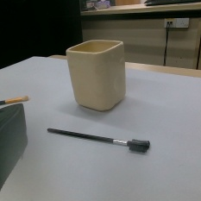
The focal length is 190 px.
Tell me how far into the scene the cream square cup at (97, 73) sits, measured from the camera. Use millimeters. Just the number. 298
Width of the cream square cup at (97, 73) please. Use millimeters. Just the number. 95
